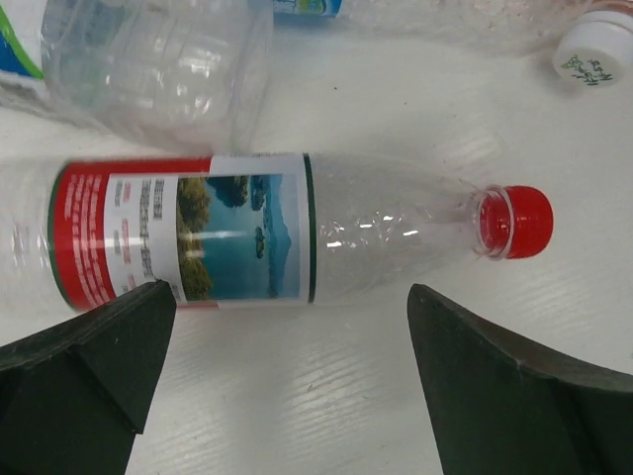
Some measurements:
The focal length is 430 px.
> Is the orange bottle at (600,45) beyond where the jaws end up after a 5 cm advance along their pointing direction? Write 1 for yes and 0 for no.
1
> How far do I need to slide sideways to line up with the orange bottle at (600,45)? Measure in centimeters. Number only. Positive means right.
13.0
